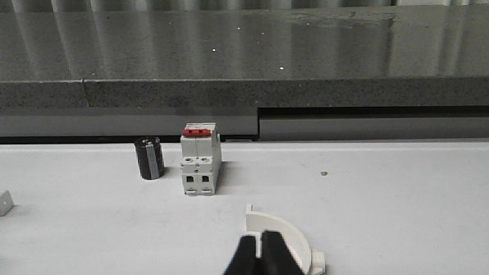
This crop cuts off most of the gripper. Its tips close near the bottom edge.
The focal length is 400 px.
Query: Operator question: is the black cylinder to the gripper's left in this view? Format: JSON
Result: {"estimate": true}
